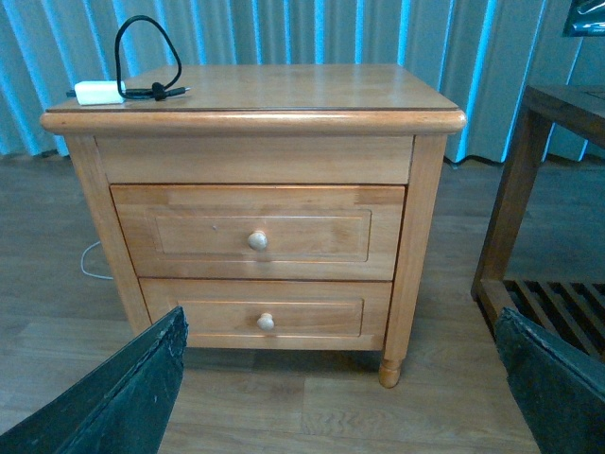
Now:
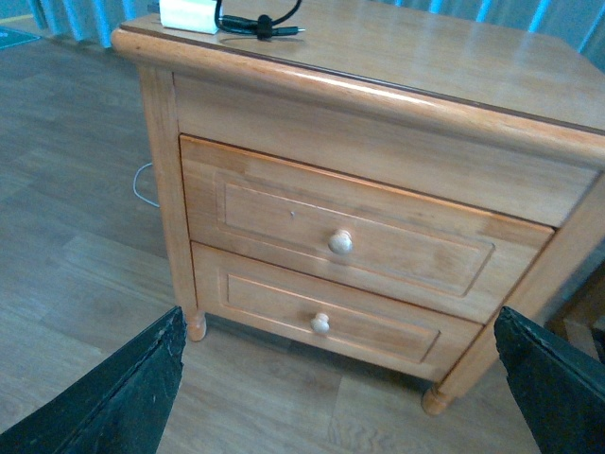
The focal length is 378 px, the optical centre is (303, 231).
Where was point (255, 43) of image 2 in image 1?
[154, 103]
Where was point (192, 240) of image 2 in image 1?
[139, 277]
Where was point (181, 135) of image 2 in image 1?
[110, 186]
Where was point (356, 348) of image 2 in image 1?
[304, 339]
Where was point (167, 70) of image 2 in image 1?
[89, 135]
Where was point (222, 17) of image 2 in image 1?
[125, 90]
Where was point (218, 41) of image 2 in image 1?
[125, 106]
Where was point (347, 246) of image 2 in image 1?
[264, 243]
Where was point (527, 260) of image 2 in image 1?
[398, 216]
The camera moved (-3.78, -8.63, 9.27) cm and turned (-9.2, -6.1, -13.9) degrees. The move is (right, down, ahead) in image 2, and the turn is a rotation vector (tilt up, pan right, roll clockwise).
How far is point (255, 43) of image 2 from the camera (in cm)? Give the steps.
In image 1: (154, 103)
Lens distortion: small
Corrected for the turn = (154, 103) rotated by (9.2, 6.1, 13.9) degrees = (233, 7)
Shift in y = 7 - 43 = -36 px
Pixels from centre = 7 - 231 = -224 px
Depth = (focal length · move down - pixels from centre · move ahead) / shift = (378 · (-8.63) - (-224) · 9.27) / (-36) = (-3262.14 - (-2076.48)) / (-36) = -1185.66 / (-36) = 32.9 cm
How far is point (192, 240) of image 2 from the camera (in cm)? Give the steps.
In image 1: (139, 277)
Lens distortion: small
Corrected for the turn = (139, 277) rotated by (9.2, 6.1, 13.9) degrees = (186, 182)
Shift in y = 182 - 240 = -58 px
Pixels from centre = 182 - 231 = -49 px
Depth = (focal length · move down - pixels from centre · move ahead) / shift = (378 · (-8.63) - (-49) · 9.27) / (-58) = (-3262.14 - (-454.23)) / (-58) = -2807.91 / (-58) = 48.4 cm
